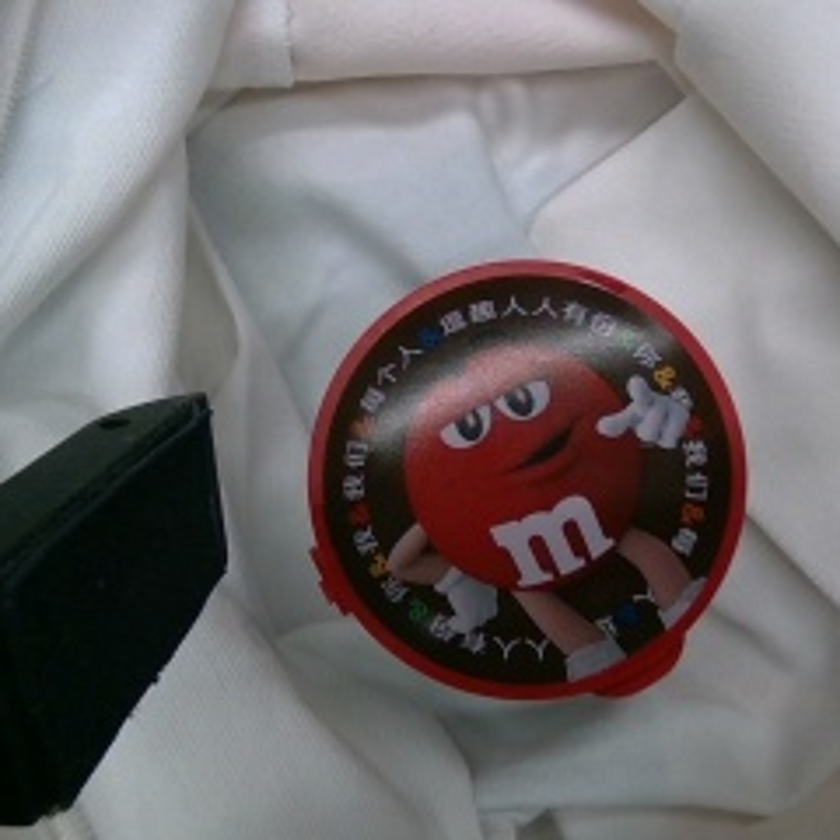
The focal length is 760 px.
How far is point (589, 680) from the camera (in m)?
0.11
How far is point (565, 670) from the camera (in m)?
0.11
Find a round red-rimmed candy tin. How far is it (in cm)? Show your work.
Position in the image: (526, 470)
Edge pixels: (528, 264), (528, 698)
Size in pixels = 698 - 264 = 434 px
Real size ≈ 6.3 cm
Depth = focal length * real size / size in pixels = 760 * 6.3 / 434 = 11.0 cm
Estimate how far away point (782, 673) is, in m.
0.17
